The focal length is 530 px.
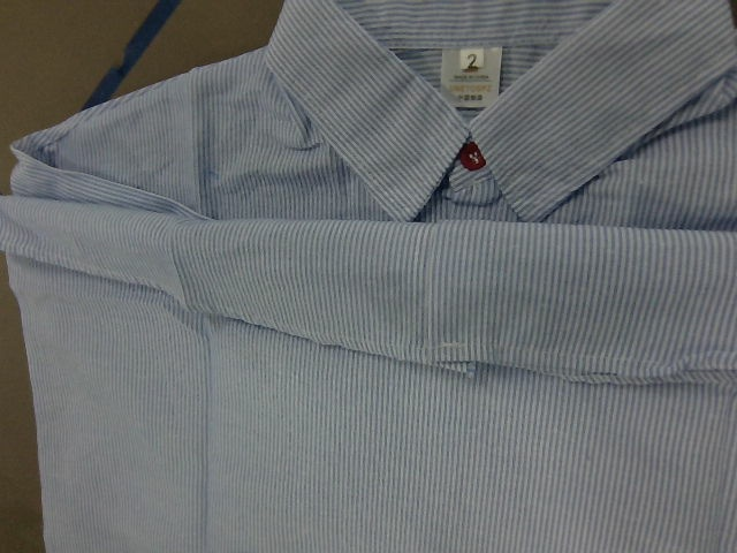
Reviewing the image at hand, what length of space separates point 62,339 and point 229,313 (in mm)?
145

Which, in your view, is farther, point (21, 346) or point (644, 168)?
point (21, 346)

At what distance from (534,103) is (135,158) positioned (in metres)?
0.204

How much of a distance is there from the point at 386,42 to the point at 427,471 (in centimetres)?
18.8

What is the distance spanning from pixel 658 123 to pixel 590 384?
0.325ft

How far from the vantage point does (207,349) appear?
0.938ft

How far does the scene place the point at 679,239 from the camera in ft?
0.581

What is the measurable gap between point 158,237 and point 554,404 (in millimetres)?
190

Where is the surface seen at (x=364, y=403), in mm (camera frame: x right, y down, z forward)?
(-3, 59, 244)

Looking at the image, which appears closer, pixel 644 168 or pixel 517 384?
pixel 644 168

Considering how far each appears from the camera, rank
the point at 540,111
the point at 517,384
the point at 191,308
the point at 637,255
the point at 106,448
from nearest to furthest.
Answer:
the point at 637,255 < the point at 540,111 < the point at 517,384 < the point at 191,308 < the point at 106,448

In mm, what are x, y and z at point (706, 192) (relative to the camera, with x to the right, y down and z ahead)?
(120, -29, 189)

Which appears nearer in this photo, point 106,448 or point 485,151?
point 485,151

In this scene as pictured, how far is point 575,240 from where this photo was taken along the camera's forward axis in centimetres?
18.3

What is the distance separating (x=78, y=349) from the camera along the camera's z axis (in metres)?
0.322

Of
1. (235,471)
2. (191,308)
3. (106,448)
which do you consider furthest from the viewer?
(106,448)

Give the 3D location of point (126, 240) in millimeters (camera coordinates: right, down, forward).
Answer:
(-118, -17, 258)

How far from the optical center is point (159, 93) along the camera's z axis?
0.266 m

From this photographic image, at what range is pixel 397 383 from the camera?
0.237 metres

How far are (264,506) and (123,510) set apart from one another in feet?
0.385

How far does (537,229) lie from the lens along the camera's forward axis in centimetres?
18.7

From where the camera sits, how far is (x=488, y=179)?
0.709 ft

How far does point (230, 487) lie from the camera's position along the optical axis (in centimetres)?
28.7
